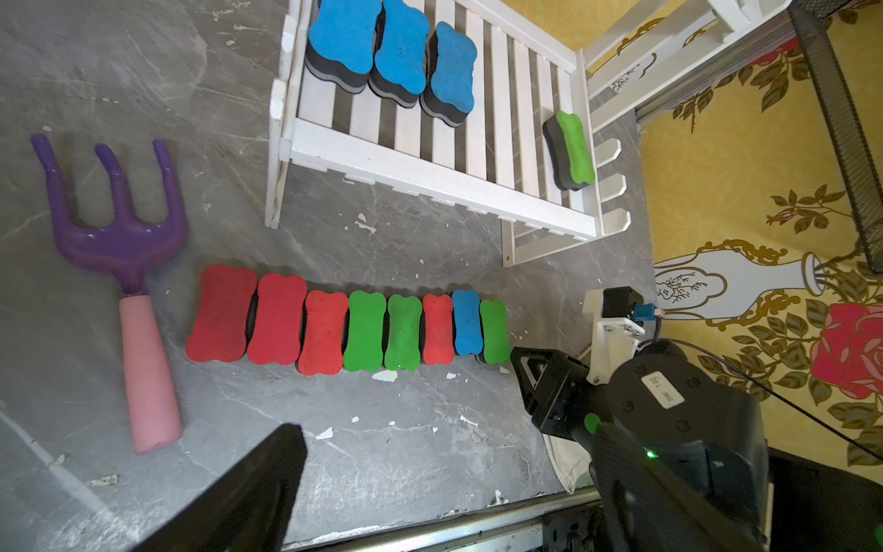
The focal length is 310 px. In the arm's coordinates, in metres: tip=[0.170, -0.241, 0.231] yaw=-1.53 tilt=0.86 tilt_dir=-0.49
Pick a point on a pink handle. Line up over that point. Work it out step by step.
Pink handle: pixel (154, 416)
Spot straight below the gripper: (319, 381)
Gap right in the image ≈ -0.109 m
Gap up in the image ≈ -0.015 m
Image right, in the arm's axes = (cos(yaw), sin(yaw)) = (cos(-1.53), sin(-1.53)) = (0.041, -0.999)
Image up, in the arm's axes = (-sin(yaw), cos(yaw)) = (0.999, 0.041)
Move = gap right × image right + gap up × image up = -0.109 × (0.041, -0.999) + (-0.015) × (0.999, 0.041) = (-0.019, 0.108) m
Goal = tip + move = (0.170, -0.241) + (-0.019, 0.108) = (0.151, -0.133) m
Distance to move = √((-0.019)² + 0.108²) = 0.110 m
Lined up before the move (within 0.02 m)? 0.110 ≥ 0.02, so no
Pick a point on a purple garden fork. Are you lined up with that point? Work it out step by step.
Purple garden fork: pixel (121, 250)
Spot straight below the gripper: (319, 381)
Gap right in the image ≈ -0.149 m
Gap up in the image ≈ 0.095 m
Image right, in the arm's axes = (cos(yaw), sin(yaw)) = (cos(-1.53), sin(-1.53)) = (0.041, -0.999)
Image up, in the arm's axes = (-sin(yaw), cos(yaw)) = (0.999, 0.041)
Move = gap right × image right + gap up × image up = -0.149 × (0.041, -0.999) + 0.095 × (0.999, 0.041) = (0.089, 0.153) m
Goal = tip + move = (0.170, -0.241) + (0.089, 0.153) = (0.259, -0.088) m
Distance to move = √(0.089² + 0.153²) = 0.177 m
Lined up (within 0.02 m)? 0.177 ≥ 0.02, so no
